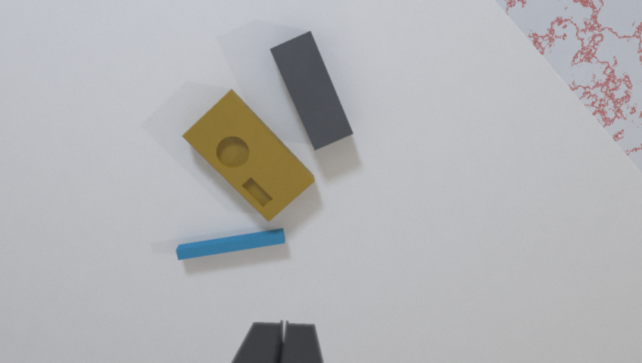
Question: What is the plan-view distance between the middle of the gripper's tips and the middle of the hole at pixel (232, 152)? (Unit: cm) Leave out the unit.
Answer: 3.8

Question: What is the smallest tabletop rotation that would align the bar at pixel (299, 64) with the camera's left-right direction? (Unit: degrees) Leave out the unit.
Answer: 67

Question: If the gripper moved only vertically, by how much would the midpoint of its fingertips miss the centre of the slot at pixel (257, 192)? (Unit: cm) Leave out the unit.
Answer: 3.8

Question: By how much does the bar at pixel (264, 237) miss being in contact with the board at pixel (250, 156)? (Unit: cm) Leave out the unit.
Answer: 1.2

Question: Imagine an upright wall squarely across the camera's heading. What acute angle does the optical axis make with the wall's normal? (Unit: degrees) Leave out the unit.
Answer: 74

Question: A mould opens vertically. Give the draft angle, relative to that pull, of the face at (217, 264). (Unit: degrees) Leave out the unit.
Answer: 90

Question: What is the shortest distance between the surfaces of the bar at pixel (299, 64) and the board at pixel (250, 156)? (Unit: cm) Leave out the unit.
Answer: 1.5

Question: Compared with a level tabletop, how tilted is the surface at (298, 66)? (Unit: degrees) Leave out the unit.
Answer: 0

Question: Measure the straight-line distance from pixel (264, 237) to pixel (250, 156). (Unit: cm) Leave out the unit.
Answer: 6.4

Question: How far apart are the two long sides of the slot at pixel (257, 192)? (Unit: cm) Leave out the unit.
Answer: 0.9

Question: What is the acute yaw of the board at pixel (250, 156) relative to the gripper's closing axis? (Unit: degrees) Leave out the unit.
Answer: 46

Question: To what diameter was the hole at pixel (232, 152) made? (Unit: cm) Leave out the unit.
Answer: 2.3

